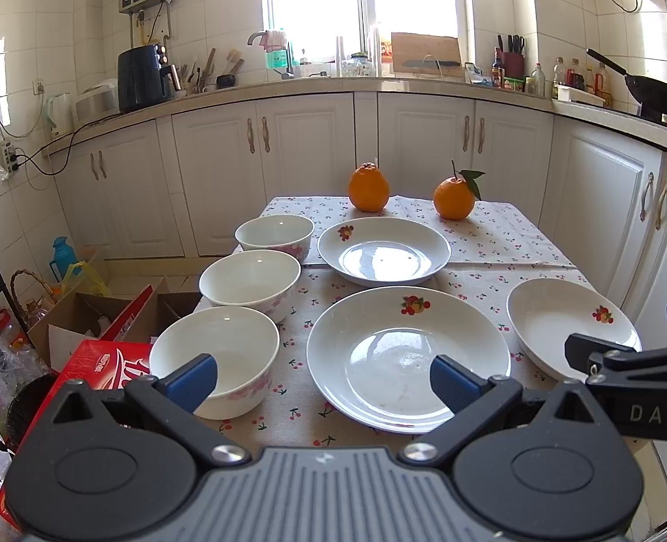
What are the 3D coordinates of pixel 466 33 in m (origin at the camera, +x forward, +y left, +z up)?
(1.311, -0.728, 1.286)

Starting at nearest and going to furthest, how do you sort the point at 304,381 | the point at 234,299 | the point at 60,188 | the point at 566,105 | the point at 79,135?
the point at 304,381, the point at 234,299, the point at 566,105, the point at 79,135, the point at 60,188

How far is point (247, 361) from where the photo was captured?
27.9 cm

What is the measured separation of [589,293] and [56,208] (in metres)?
2.11

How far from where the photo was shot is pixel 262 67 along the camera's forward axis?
143.3 centimetres

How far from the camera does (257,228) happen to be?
1.535 feet

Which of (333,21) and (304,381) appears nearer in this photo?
(304,381)

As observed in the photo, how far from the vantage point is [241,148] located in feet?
3.96

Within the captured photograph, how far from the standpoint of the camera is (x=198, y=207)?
1348mm

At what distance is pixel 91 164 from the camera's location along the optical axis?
1.22 meters

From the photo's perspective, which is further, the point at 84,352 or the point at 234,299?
the point at 84,352

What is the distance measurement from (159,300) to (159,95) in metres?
0.96

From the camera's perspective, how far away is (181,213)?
1.36 metres

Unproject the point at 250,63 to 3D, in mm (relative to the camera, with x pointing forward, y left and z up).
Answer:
(1420, 425, 1086)

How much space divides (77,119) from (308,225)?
1644 millimetres

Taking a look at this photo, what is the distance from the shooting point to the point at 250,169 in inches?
49.34

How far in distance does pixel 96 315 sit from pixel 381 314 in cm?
99.2
